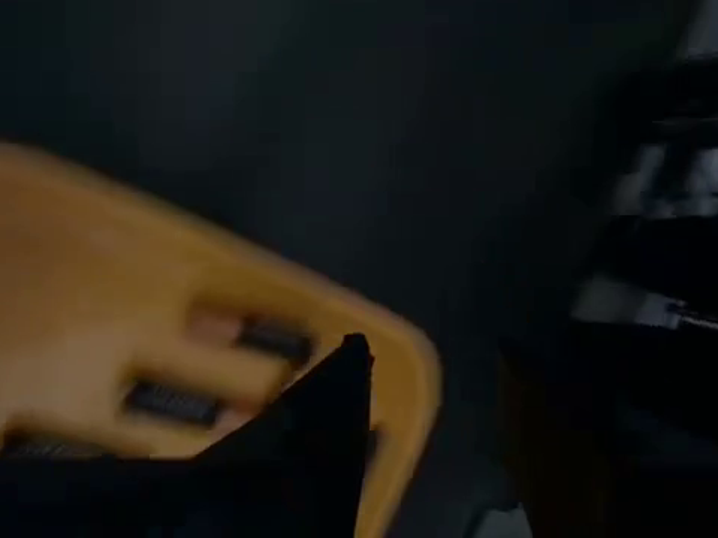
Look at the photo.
<question>Looking at this photo, what's the depth of point x=479, y=251?</question>
<answer>about 255 millimetres</answer>
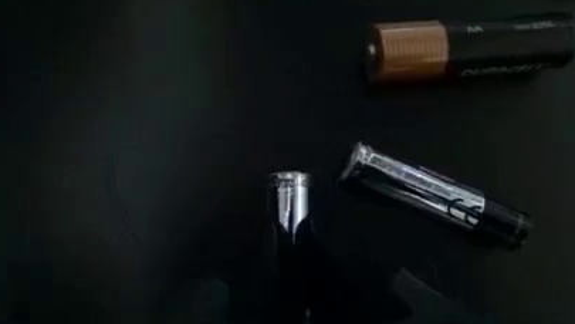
<question>Looking at this photo, what's the depth of point x=510, y=110?</question>
<answer>about 106 millimetres</answer>
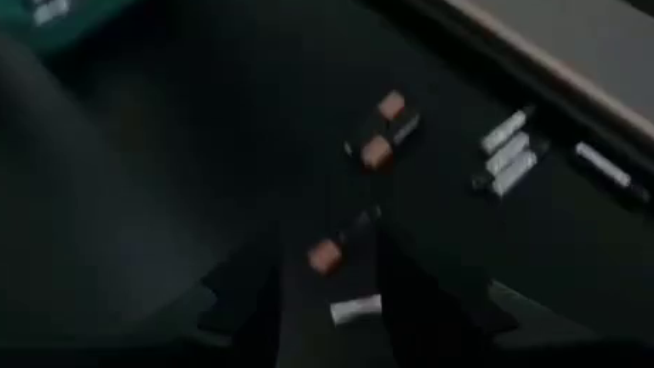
<question>Looking at this photo, what's the depth of point x=234, y=226?</question>
<answer>about 287 millimetres</answer>
